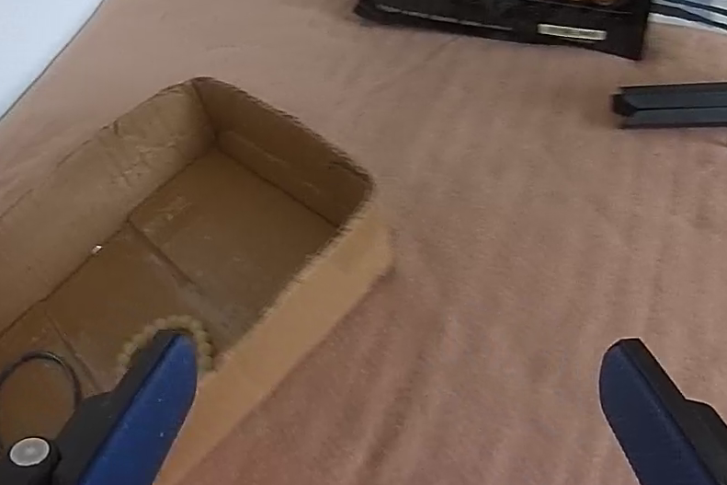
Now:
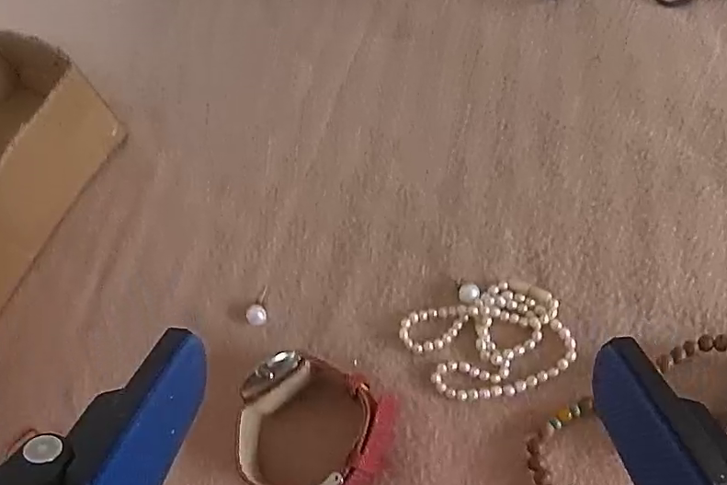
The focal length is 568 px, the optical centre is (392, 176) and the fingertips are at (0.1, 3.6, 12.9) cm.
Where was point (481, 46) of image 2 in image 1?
out of view
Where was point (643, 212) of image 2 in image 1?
out of view
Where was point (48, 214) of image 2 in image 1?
[293, 351]
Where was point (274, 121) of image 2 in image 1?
[588, 299]
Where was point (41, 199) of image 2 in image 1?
[298, 336]
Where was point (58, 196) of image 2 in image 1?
[314, 333]
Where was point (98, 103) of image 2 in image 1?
[383, 231]
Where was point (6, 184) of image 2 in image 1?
[271, 321]
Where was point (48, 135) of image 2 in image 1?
[329, 266]
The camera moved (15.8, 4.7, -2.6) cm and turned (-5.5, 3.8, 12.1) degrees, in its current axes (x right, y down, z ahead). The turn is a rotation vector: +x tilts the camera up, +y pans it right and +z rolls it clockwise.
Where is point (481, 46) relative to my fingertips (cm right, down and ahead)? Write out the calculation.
Same point in image 1: out of view, so can't triangulate
Depth by eye ≈ 31.5 cm
Right of the camera ≈ 5.1 cm
Down from the camera ≈ -7.4 cm
From the fingertips = (right, down, depth) − fingertips = (5.1, -7.4, 31.5) − (0.1, 3.6, 12.9) = (5.0, -11.0, 18.6) cm
Would the fingertips close on that exact spot? no
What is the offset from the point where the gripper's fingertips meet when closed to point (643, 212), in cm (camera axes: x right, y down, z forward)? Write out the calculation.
Same point in image 1: out of view, so can't triangulate
Depth by eye ≈ 23.5 cm
Right of the camera ≈ 11.2 cm
Down from the camera ≈ 1.6 cm
From the fingertips = (right, down, depth) − fingertips = (11.2, 1.6, 23.5) − (0.1, 3.6, 12.9) = (11.1, -2.0, 10.6) cm
Would the fingertips close on that exact spot? no
